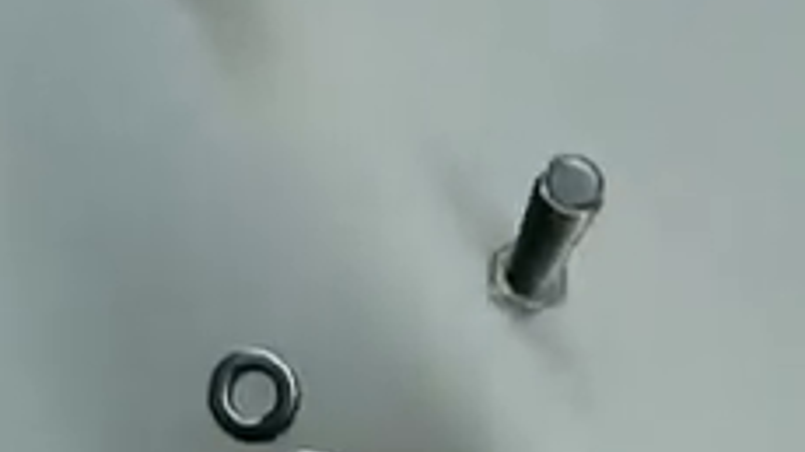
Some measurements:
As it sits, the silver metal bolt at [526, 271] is 0.060 meters tall.
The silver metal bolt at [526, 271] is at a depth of 0.135 meters.
